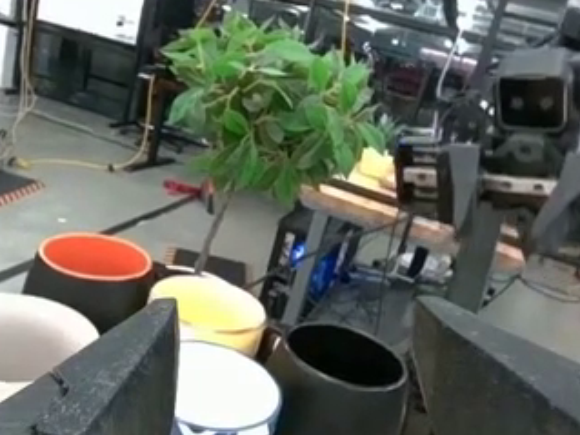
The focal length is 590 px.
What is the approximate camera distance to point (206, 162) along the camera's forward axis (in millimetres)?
628

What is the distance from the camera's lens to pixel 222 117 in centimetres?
59.3

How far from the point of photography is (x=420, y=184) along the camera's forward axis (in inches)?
18.89

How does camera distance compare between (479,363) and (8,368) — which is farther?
(8,368)

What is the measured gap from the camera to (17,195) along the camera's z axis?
12.419ft

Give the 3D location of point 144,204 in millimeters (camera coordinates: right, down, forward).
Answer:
(-1082, -95, 4296)

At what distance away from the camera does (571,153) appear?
40.5cm

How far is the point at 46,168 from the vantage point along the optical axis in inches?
175.47

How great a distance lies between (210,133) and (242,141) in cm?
3.6

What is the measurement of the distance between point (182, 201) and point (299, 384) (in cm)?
429.6

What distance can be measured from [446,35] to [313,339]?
4.354 m

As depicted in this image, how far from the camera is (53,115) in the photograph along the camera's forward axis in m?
5.885

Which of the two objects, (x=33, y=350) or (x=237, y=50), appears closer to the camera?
(x=33, y=350)

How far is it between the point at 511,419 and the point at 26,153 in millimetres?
5115

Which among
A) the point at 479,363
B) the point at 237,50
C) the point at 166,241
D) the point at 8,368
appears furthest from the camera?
the point at 166,241

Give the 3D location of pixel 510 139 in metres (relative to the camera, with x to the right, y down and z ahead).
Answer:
(0.150, -0.054, 0.417)

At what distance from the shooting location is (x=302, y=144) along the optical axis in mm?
601

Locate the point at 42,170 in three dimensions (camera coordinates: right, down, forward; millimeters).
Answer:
(-1902, -364, 4382)

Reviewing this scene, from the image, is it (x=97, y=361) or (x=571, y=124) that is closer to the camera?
(x=97, y=361)

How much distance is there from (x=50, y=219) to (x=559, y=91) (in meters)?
3.609

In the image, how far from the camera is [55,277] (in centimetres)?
41.3

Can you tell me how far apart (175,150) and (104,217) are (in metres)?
1.911

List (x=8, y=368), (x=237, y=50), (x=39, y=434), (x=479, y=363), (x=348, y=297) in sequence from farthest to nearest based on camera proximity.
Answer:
(x=348, y=297)
(x=237, y=50)
(x=8, y=368)
(x=479, y=363)
(x=39, y=434)
